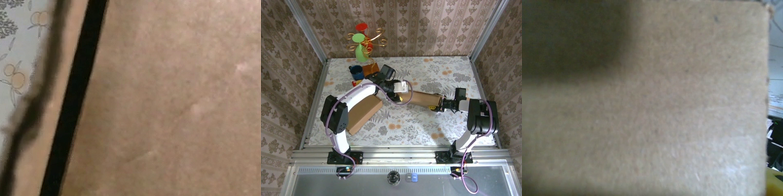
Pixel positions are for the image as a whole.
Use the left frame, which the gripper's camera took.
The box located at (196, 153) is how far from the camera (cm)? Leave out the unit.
7
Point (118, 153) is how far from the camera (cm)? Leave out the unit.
7
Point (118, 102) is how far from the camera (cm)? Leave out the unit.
7
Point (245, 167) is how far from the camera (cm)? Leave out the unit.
7
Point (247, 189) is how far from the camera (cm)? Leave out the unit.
7
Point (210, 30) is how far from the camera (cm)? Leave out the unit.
8
